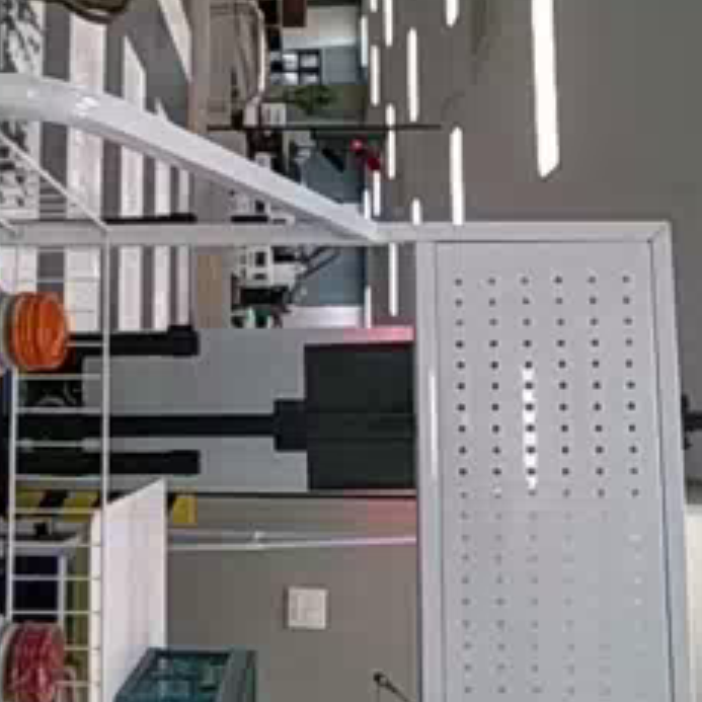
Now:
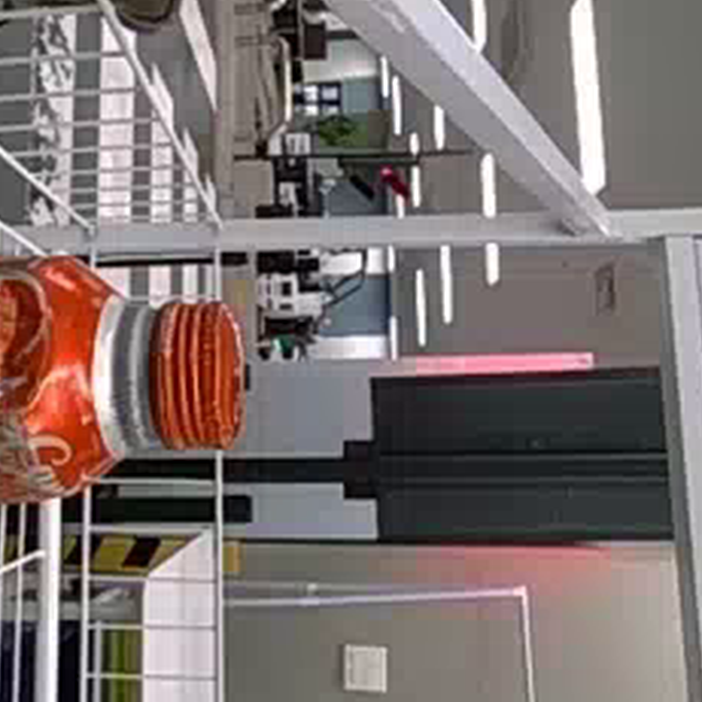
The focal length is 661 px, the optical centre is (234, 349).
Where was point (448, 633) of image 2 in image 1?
[381, 576]
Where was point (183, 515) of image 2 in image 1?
[137, 467]
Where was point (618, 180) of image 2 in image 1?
[568, 163]
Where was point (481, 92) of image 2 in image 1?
[218, 169]
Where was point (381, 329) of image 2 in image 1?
[357, 299]
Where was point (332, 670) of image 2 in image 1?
[277, 608]
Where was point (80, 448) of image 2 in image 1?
out of view
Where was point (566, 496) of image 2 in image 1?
hidden
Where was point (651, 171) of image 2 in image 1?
[598, 153]
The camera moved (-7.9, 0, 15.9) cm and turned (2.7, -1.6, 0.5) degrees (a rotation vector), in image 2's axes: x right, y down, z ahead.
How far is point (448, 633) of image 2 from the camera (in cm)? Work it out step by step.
Match in image 1: (381, 576)
Lens distortion: small
Corrected for the turn = (381, 576) rotated by (-2.7, 1.6, -0.5) degrees = (405, 612)
Parallax in x = 405 - 448 = -43 px
Pixels from centre = 405 - 234 = 171 px
Depth = (focal length * move right - pixels from centre * move ahead) / parallax = (661 * (-7.9) - 171 * 15.9) / (-43) = (-5221.9 - 2718.9) / (-43) = -7940.8 / (-43) = 184.7 cm
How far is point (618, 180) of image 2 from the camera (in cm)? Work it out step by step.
Match in image 1: (568, 163)
Lens distortion: small
Corrected for the turn = (568, 163) rotated by (-2.7, 1.6, -0.5) degrees = (586, 191)
Parallax in x = 586 - 618 = -32 px
Pixels from centre = 586 - 234 = 352 px
Depth = (focal length * move right - pixels from centre * move ahead) / parallax = (661 * (-7.9) - 352 * 15.9) / (-32) = (-5221.9 - 5596.8) / (-32) = -10818.7 / (-32) = 338.1 cm
